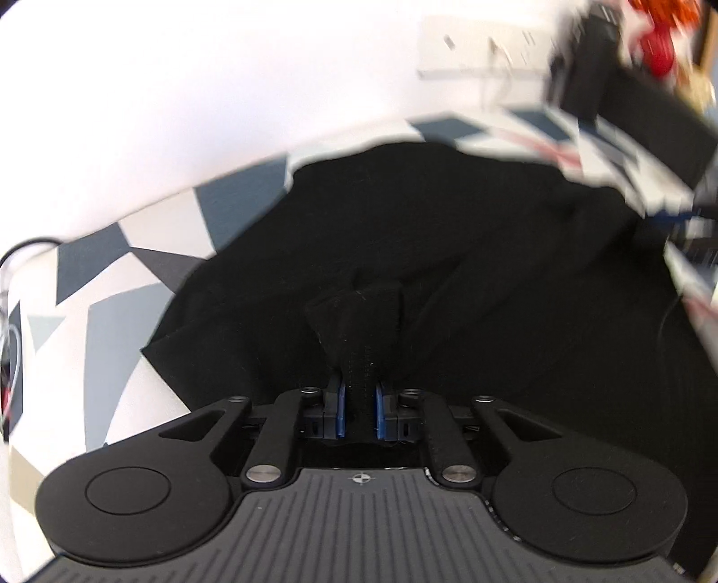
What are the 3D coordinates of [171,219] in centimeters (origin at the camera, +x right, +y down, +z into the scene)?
(-18.1, -7.3, 28.0)

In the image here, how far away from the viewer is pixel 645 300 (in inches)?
8.56

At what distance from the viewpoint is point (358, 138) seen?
354 mm

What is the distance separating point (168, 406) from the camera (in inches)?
7.12

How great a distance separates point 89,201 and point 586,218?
490 millimetres

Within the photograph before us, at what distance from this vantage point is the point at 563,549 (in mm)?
34

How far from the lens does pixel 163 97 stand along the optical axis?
0.762 ft

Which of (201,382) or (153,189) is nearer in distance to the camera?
(201,382)

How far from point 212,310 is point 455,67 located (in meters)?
0.41

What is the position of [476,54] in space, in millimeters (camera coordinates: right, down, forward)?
(157, -327, 345)

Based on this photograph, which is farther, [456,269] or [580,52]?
[580,52]

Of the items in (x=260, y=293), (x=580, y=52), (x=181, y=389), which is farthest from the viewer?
(x=580, y=52)

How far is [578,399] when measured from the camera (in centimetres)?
17.8

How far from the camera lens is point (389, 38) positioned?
0.956ft

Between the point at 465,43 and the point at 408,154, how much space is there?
0.21 m

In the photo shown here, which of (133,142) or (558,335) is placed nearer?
(558,335)

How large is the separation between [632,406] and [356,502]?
23.2 cm

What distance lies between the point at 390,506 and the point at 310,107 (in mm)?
367

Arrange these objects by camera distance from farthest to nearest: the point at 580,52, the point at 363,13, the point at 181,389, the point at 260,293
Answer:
the point at 580,52 → the point at 363,13 → the point at 260,293 → the point at 181,389

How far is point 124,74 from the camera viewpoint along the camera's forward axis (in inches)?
7.56

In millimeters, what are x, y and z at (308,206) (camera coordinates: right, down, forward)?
(-43, -74, 270)

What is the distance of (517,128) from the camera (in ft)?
1.29

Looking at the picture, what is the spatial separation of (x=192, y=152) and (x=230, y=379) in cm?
24.4
